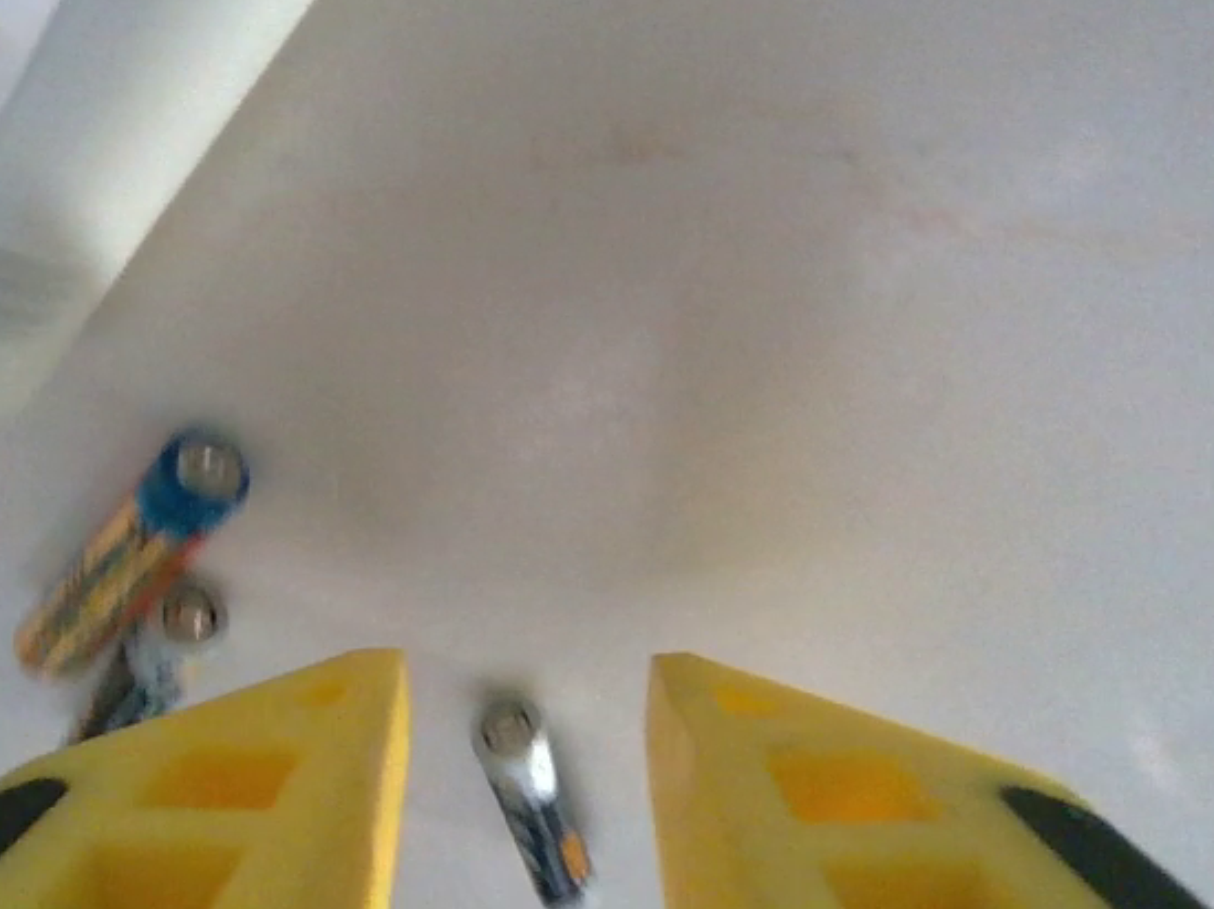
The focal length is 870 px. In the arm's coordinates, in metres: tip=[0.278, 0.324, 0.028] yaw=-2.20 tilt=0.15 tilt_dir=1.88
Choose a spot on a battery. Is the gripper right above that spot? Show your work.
Battery: at (193, 488)
Going straight down, the gripper lands at: (540, 603)
Offset right in the picture ≈ -0.035 m
Offset up in the picture ≈ 0.023 m
Picture right, in the arm's axes = (cos(yaw), sin(yaw)) = (cos(-2.20), sin(-2.20)) = (-0.589, -0.808)
Picture up, in the arm's axes = (-sin(yaw), cos(yaw)) = (0.808, -0.589)
Move = offset right × picture right + offset up × picture up = -0.035 × (-0.589, -0.808) + 0.023 × (0.808, -0.589) = (0.039, 0.015) m
Target = tip + move = (0.278, 0.324) + (0.039, 0.015) = (0.317, 0.339) m
Distance to move = √(0.039² + 0.015²) = 0.042 m
Lined up (within 0.02 m)? 0.042 ≥ 0.02, so no
